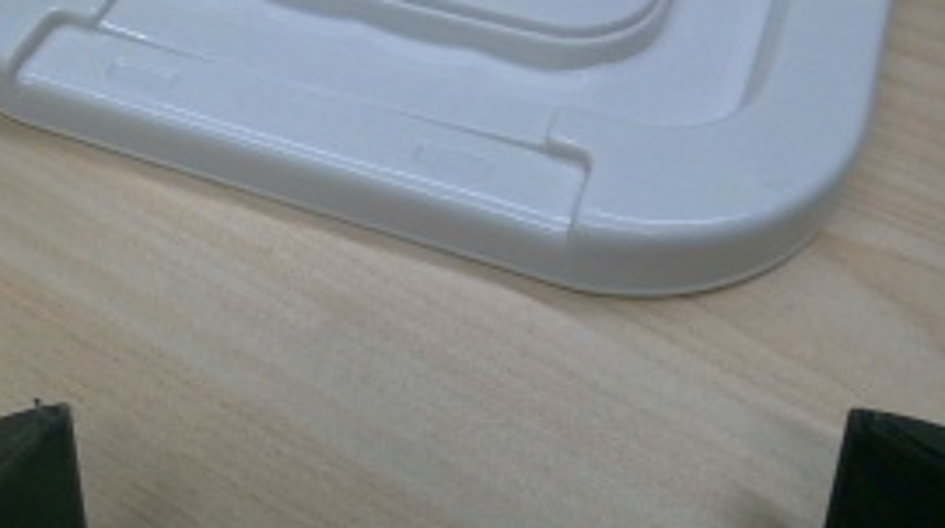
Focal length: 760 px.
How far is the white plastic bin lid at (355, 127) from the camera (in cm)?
12.2
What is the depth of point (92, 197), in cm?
12.4
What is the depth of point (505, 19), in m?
0.13
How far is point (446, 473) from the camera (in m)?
0.10
